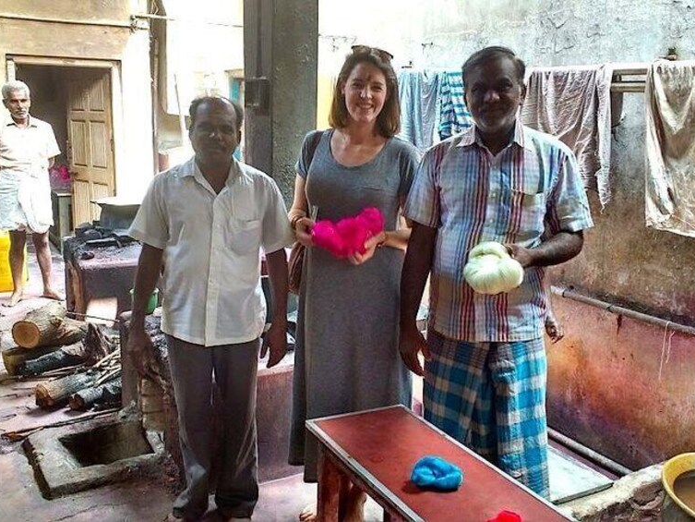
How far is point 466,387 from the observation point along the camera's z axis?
2556mm

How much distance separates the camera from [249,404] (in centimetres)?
321

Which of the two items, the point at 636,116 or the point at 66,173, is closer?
the point at 636,116

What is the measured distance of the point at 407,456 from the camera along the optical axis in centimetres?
228

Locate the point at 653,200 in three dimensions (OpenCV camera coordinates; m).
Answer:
(2.03, -0.40, 4.42)

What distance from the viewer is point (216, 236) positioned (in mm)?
2951

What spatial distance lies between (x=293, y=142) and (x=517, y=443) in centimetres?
239

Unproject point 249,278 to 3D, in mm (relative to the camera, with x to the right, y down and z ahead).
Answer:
(-453, 81, 3071)

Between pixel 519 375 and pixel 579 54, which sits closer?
pixel 519 375

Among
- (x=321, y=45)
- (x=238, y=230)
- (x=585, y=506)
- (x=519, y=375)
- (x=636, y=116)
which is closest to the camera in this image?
(x=519, y=375)

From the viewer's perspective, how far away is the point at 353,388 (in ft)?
9.82

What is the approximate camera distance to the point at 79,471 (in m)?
3.85

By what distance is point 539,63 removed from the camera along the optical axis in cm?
550

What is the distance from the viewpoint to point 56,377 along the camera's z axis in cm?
553

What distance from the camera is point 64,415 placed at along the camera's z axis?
4.82m

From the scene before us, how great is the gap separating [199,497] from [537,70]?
3.78 meters

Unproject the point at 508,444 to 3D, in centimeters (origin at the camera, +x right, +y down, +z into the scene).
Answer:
(61, 69, 251)

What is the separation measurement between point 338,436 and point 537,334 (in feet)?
2.75

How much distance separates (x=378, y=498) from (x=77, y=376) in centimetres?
379

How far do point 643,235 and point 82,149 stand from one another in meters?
8.69

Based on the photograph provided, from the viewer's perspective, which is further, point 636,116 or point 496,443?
point 636,116

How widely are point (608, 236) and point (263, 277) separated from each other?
8.87 ft

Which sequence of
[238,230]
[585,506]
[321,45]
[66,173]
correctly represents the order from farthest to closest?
[66,173]
[321,45]
[585,506]
[238,230]
